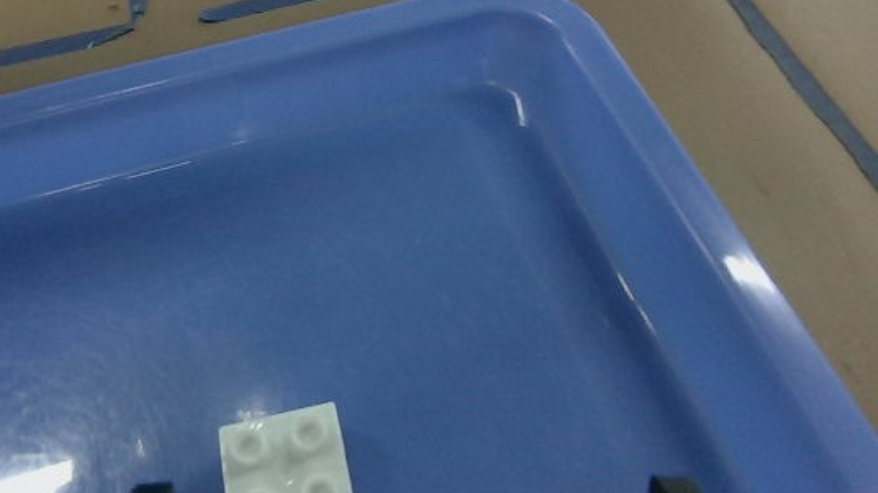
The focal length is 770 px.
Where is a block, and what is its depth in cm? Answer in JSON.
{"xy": [286, 477], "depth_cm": 19.7}
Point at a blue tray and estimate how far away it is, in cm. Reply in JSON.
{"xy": [422, 213], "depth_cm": 26.3}
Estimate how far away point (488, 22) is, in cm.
27.6
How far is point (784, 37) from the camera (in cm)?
30.1
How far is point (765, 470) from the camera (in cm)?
20.1
